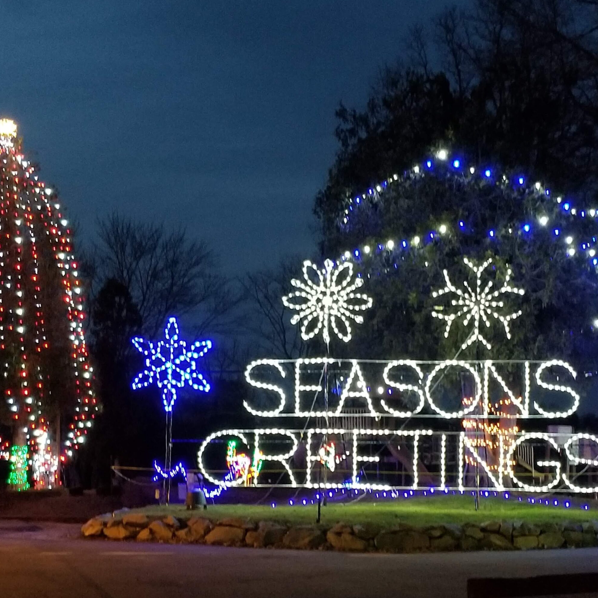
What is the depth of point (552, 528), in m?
14.961
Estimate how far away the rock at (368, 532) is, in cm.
1443.8
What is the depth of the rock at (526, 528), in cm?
1481.2
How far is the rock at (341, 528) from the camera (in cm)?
1449.2
